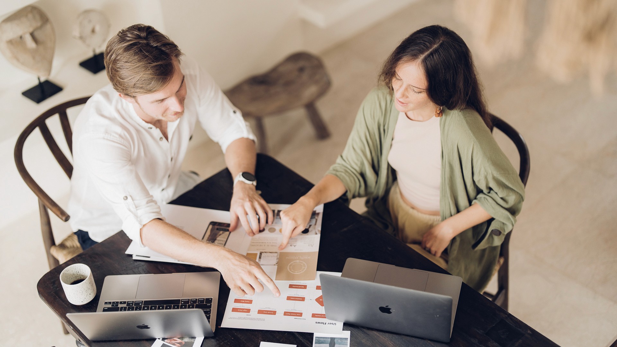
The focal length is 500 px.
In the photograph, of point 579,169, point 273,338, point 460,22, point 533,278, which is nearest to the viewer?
point 273,338

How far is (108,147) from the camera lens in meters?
1.51

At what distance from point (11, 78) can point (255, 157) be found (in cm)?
142

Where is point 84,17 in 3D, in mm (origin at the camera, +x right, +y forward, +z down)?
(-1018, 2289, -713)

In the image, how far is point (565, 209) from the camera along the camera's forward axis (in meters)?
2.63

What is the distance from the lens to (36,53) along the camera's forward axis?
220cm

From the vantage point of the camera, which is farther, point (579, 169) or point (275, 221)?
point (579, 169)

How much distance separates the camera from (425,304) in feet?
3.67

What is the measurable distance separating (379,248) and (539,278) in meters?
1.27

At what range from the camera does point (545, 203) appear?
2.67 metres

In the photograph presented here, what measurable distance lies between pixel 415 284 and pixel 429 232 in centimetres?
42

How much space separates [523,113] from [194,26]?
2084 mm

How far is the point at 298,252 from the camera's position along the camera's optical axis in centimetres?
146

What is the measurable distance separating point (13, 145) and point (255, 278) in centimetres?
181

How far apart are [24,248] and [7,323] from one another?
442 mm

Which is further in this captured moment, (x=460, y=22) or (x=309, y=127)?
(x=460, y=22)

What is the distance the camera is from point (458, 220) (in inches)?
63.6

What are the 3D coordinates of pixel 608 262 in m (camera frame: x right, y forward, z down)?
(1.42, 2.38, 0.42)

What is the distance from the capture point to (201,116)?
6.10 ft

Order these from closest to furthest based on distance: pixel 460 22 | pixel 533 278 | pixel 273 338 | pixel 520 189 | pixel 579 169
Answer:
pixel 273 338 → pixel 520 189 → pixel 533 278 → pixel 579 169 → pixel 460 22

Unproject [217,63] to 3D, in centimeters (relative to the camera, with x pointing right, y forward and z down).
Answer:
(-53, 295, -64)

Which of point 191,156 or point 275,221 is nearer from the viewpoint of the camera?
point 275,221

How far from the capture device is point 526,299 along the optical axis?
7.43 ft
